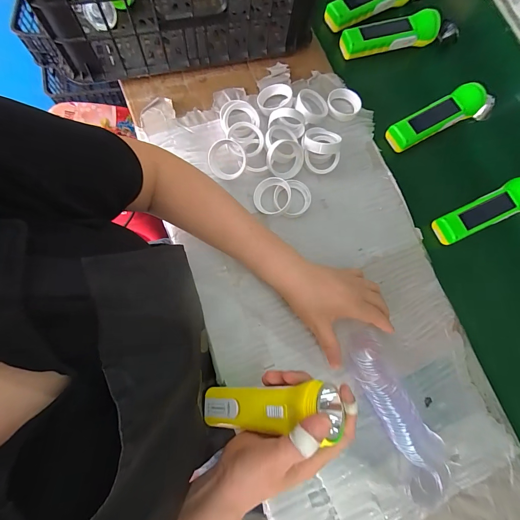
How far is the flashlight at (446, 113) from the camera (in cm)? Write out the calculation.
Edge pixels: (385, 139), (493, 96)
Actual span: about 18.2 cm
Apparent span = sqrt((493 - 385)^2 + (139 - 96)^2) = 116 px
Focal length: about 290 px
Distance = focal length * actual span / apparent span = 290 * 18.2 / 116 = 45.5 cm
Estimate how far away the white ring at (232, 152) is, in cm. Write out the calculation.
Edge pixels: (227, 138), (227, 180)
Actual span: about 6.0 cm
Apparent span = 180 - 138 = 42 px
Distance = focal length * actual span / apparent span = 290 * 6.0 / 42 = 41.4 cm
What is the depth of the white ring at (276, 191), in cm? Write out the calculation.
Edge pixels: (253, 196), (291, 196)
Actual span: about 5.5 cm
Apparent span = 291 - 253 = 38 px
Distance = focal length * actual span / apparent span = 290 * 5.5 / 38 = 42.0 cm
